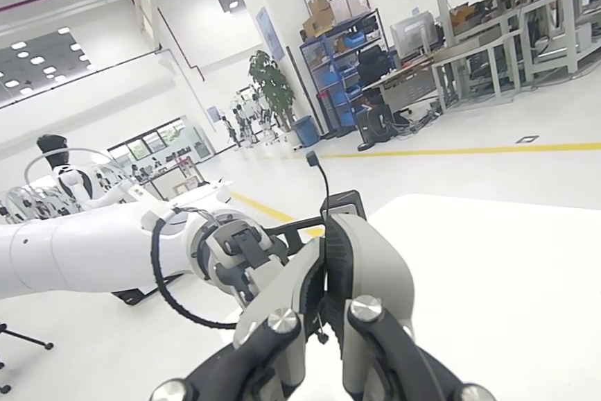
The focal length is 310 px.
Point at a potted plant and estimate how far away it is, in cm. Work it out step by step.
Location: (264, 71)
Opposite edges: (253, 54), (294, 119)
Apparent size = √((294 - 253)² + (119 - 54)²) = 77 px
Actual size ≈ 124.7 cm
Distance from the camera = focal length × actual size / apparent size = 310 × 124.7 / 77 = 502.0 cm
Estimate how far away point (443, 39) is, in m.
3.967
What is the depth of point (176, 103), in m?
6.479
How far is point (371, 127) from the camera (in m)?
3.991
